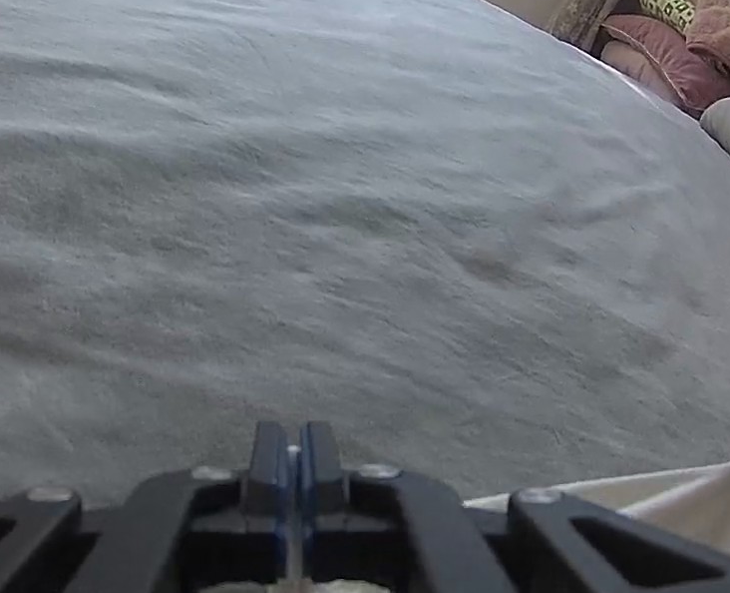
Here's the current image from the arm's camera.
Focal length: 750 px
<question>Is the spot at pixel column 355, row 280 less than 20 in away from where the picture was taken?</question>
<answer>Yep</answer>
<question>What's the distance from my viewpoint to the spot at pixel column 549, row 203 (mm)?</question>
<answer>Approximately 516 mm</answer>
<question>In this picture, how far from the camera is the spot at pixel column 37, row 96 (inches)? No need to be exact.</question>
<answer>Approximately 12 in</answer>
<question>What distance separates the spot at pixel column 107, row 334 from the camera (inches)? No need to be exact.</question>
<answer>Approximately 8 in</answer>
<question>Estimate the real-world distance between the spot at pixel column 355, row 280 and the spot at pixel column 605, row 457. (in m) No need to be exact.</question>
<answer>Approximately 0.13 m</answer>
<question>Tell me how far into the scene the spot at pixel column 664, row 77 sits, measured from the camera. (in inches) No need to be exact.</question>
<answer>Approximately 73 in</answer>
